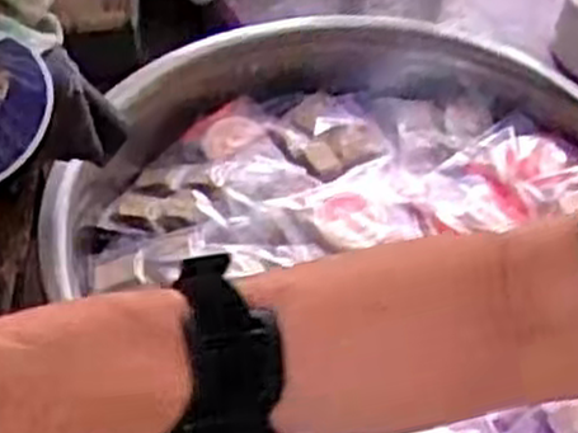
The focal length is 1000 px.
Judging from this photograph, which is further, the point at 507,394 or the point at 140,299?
the point at 507,394

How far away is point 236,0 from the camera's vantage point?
1.47m

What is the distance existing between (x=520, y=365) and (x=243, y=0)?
3.775 ft

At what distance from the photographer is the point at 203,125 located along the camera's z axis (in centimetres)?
109.3

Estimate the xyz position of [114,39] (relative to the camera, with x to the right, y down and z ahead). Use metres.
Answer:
(-0.230, -0.234, 1.303)

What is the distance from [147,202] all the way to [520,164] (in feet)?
1.27

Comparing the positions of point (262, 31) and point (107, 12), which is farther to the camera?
point (107, 12)

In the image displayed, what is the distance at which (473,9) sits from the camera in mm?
1463

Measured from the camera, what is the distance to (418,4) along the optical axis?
57.68 inches

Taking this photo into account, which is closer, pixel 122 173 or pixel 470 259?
pixel 470 259

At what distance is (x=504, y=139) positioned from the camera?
1.09 metres

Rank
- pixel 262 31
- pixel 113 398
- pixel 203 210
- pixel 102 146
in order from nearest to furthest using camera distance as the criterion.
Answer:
pixel 113 398
pixel 102 146
pixel 203 210
pixel 262 31

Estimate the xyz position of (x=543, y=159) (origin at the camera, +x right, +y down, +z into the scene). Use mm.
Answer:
(260, -59, 1054)

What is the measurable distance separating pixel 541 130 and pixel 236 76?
347mm

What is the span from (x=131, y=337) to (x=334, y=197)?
68.3 cm

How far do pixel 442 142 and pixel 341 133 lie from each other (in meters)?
0.11

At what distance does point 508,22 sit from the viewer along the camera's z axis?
1.47 m

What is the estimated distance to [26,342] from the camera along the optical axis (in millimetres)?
330

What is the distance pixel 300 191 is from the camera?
3.370ft

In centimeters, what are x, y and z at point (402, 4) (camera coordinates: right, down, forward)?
(16.3, -30.8, 146.3)

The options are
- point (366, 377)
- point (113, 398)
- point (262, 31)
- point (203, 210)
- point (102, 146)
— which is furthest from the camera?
point (262, 31)

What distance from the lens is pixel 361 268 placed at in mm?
383

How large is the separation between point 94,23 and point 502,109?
511 mm
